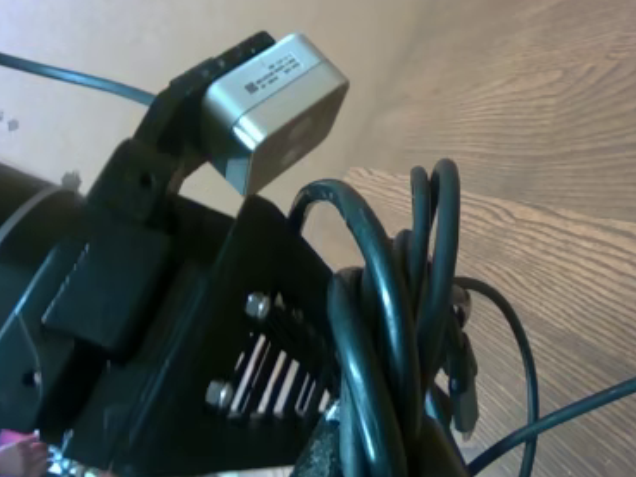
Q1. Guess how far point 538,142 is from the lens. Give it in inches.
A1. 16.9 inches

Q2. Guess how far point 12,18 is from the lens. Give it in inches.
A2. 30.6 inches

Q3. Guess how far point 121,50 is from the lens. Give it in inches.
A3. 31.9 inches

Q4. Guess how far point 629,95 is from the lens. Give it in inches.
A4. 13.9 inches

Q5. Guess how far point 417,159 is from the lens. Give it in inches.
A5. 25.5 inches

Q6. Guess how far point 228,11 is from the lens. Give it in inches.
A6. 32.5 inches

